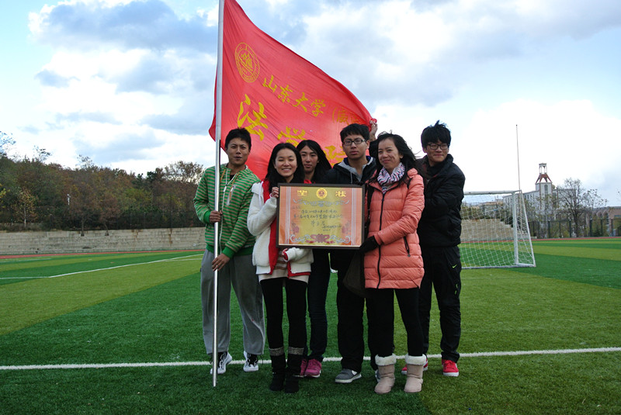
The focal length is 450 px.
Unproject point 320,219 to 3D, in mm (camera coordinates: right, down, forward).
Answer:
(67, 80, 3092)

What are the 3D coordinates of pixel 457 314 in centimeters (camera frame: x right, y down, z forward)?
(117, 85, 357)

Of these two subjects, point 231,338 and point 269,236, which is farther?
point 231,338

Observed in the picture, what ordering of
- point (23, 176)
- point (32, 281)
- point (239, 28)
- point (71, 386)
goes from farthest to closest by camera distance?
point (23, 176) > point (32, 281) > point (239, 28) > point (71, 386)

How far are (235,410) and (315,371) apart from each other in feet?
2.71

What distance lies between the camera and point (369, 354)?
416 cm

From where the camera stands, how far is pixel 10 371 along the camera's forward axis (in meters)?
3.72

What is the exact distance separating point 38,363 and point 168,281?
21.7 ft

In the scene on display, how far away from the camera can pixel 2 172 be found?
38.2 metres

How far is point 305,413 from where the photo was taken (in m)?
2.72

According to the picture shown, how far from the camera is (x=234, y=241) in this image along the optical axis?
3.50 meters

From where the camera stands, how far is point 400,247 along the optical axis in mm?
3098

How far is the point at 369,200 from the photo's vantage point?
3.30m

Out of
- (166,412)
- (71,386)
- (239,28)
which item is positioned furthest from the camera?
(239,28)

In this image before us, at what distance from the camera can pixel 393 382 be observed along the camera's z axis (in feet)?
10.4

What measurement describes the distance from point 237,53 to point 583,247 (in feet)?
70.7

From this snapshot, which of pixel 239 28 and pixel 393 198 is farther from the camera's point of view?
pixel 239 28

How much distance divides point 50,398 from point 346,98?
430 cm

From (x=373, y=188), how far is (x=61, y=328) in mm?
4475

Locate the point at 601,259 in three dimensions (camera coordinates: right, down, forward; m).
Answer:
(8.77, 1.56, 13.48)

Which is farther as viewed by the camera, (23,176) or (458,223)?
(23,176)

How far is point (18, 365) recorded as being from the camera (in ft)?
12.8

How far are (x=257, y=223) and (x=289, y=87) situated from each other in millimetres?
2374
